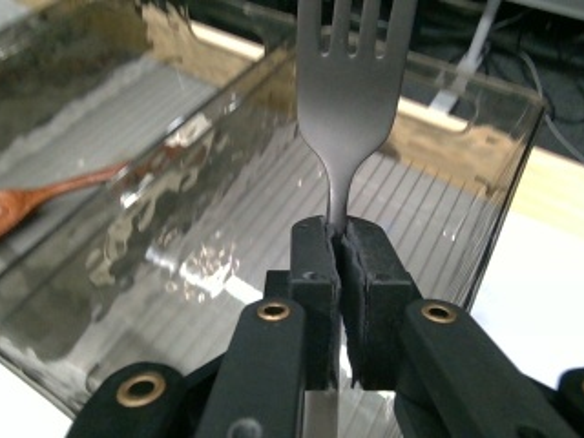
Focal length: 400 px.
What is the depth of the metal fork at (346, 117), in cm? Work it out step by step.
True span ≈ 2.0 cm
Edge pixels: (299, 116), (394, 119)
Span in the image = sqrt((394 - 299)^2 + (119 - 116)^2) = 95 px
Depth = focal length * true span / span in the image = 400 * 2.0 / 95 = 8.4 cm
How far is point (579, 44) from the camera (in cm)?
144.4
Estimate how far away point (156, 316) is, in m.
0.232
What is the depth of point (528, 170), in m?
0.305
